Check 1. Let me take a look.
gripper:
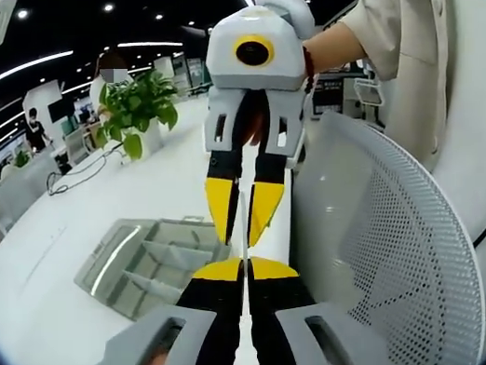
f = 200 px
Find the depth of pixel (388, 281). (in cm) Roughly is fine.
11

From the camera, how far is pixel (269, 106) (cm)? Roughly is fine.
15

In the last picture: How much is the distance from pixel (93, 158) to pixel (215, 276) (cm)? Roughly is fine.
115

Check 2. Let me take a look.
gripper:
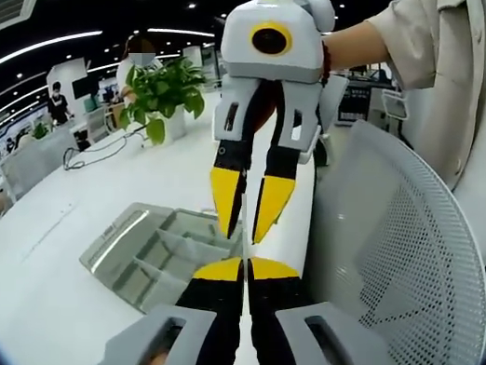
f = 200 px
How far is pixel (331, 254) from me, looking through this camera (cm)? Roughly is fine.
22

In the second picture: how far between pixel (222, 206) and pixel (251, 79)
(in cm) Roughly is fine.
10

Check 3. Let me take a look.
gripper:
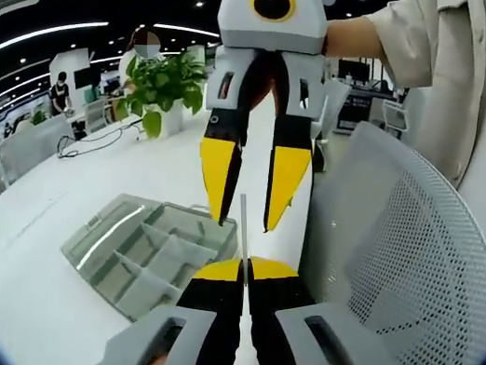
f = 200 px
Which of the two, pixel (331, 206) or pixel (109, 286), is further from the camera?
pixel (331, 206)

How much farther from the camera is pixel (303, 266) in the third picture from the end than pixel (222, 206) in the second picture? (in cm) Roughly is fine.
10

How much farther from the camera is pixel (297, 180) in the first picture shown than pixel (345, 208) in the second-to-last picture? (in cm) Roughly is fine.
12

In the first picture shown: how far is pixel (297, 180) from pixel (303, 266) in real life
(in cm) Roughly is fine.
17

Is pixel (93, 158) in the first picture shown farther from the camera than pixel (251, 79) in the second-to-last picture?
Yes

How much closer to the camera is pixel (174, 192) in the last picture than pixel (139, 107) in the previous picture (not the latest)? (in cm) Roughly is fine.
21

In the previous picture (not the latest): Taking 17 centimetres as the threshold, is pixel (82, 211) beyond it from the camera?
Yes

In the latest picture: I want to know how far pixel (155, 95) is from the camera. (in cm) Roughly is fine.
56

